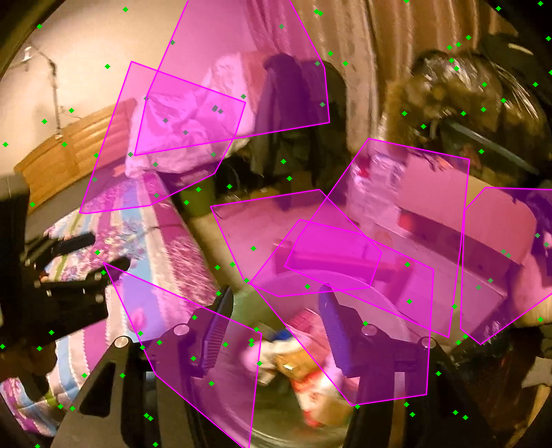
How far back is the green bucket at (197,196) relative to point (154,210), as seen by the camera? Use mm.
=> 824
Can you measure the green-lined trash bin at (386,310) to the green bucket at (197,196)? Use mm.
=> 1384
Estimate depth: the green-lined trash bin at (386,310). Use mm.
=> 258
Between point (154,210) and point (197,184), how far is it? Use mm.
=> 830
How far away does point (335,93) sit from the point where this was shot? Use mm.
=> 897
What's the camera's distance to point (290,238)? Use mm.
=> 1271
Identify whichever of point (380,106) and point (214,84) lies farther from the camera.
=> point (214,84)
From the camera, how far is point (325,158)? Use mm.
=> 1165
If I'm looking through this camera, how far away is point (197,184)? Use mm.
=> 1337
